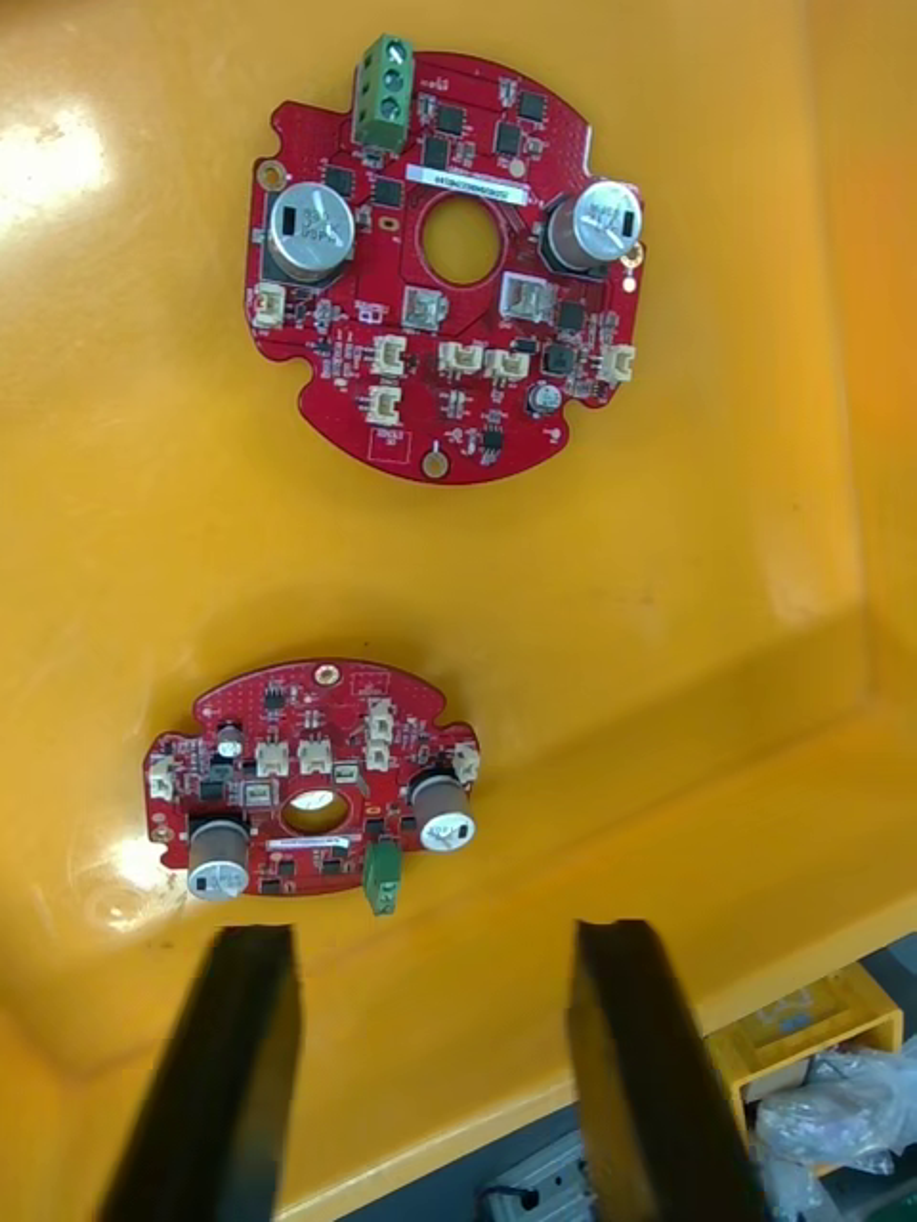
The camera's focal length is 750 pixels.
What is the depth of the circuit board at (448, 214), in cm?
16.1
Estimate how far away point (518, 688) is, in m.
0.226
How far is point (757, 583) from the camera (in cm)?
23.3
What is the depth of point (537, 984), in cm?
22.3
